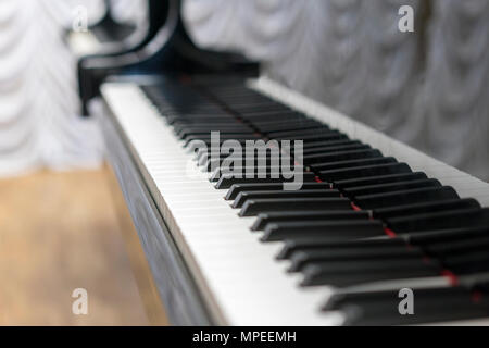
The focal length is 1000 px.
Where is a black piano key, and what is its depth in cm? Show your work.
Position in the image: (366, 271)
Edge pixels: (304, 275), (439, 266)
Size in pixels = √((439 - 304)² + (275 - 266)²) = 135 px
Physical size ≈ 9.0 cm
Distance = focal length × physical size / size in pixels = 1000 × 9.0 / 135 = 66.7 cm
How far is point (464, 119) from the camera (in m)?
0.757
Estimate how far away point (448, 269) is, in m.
0.677
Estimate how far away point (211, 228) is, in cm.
76.9
